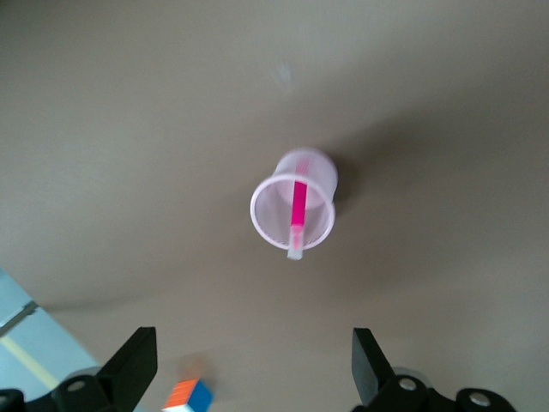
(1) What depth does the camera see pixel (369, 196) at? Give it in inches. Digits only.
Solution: 16.8
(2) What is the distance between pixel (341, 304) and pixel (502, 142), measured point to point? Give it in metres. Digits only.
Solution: 0.307
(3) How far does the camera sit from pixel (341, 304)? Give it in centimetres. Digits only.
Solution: 51.8
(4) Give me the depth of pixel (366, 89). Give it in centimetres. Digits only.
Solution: 37.0
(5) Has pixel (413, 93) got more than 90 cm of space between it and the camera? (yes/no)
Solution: No.
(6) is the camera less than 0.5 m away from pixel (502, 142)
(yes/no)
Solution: Yes.
